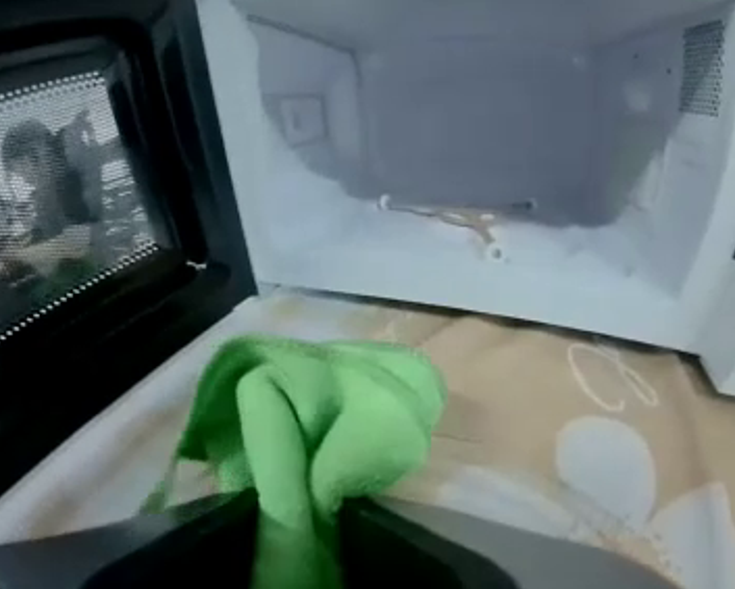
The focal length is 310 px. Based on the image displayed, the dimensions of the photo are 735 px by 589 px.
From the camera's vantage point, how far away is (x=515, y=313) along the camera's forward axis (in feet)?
0.692

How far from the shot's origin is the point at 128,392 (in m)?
0.146

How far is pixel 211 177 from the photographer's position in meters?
0.181

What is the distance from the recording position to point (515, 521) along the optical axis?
108 millimetres

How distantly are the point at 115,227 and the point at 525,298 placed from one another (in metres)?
0.258

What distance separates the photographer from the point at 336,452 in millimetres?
91

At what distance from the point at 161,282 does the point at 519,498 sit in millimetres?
225

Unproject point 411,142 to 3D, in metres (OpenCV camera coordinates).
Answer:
(0.055, -0.179, 0.366)

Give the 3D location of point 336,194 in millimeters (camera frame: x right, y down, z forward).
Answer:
(-33, -113, 352)

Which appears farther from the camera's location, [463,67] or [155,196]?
[463,67]

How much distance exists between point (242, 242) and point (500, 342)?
7.64 inches

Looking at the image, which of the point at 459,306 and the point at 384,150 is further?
the point at 384,150

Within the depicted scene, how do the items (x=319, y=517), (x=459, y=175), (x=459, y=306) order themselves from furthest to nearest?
1. (x=459, y=175)
2. (x=459, y=306)
3. (x=319, y=517)

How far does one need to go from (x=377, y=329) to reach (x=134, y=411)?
0.170 m

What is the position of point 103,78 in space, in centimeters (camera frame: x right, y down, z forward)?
(-13.1, -12.4, 11.6)

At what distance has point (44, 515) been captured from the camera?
80 mm

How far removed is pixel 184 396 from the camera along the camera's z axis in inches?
6.36

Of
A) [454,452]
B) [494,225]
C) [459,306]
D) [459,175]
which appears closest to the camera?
[454,452]

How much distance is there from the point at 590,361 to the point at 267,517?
0.216 m

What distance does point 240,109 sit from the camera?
18.5 cm

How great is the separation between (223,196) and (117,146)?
7.4 cm

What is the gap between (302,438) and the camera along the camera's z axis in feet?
0.304
